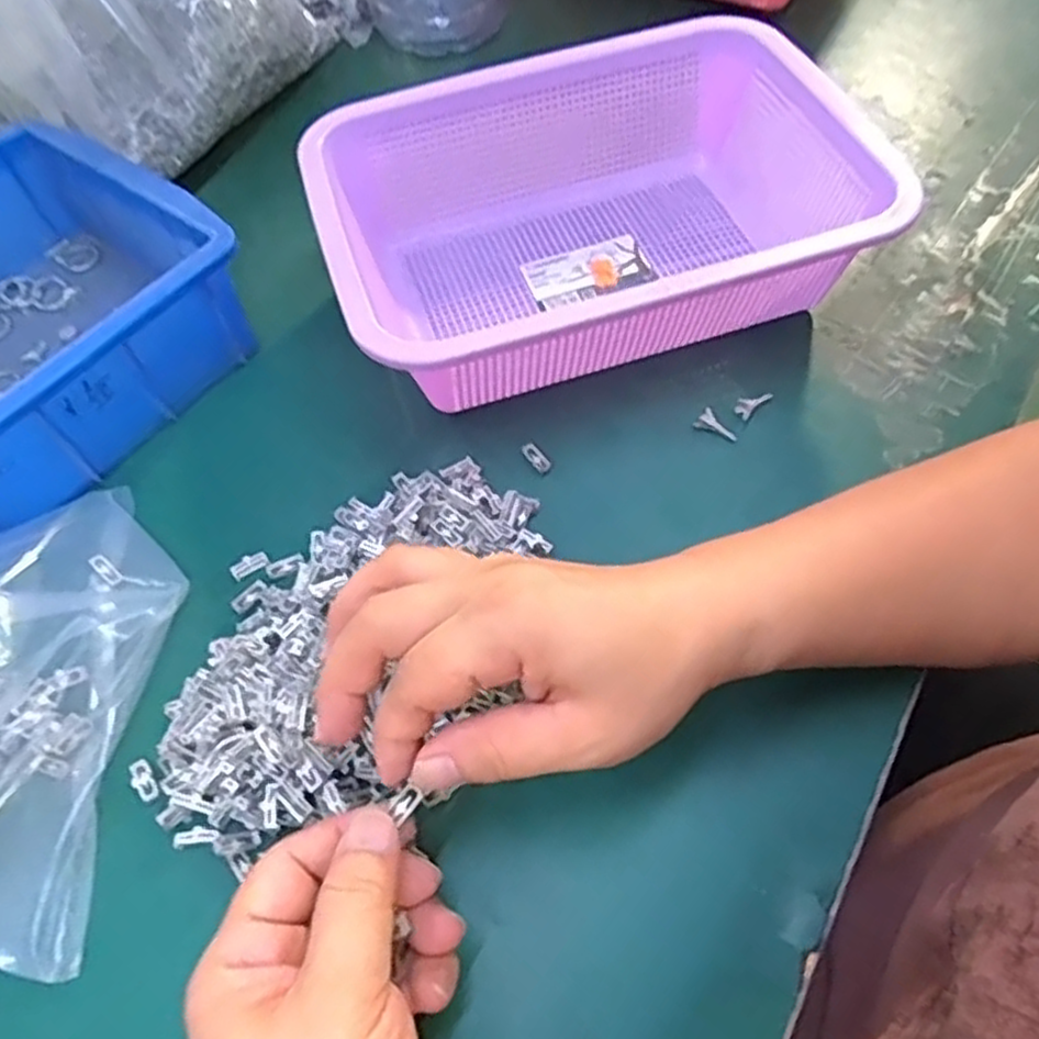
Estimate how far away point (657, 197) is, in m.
0.37
